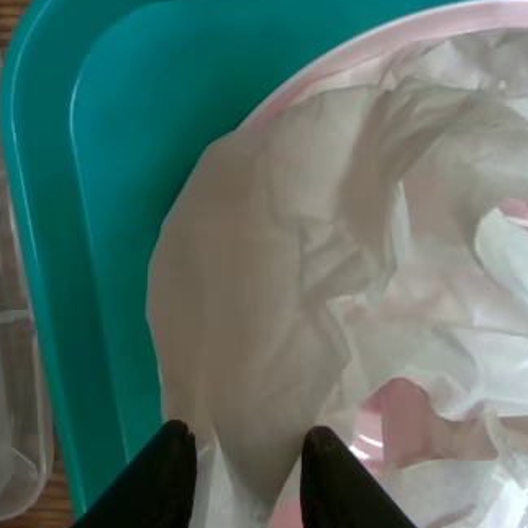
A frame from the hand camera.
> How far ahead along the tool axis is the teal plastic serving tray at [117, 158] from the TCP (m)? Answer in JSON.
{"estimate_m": 0.092}
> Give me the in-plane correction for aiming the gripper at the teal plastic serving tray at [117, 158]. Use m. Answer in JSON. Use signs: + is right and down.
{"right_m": -0.040, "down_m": -0.027}
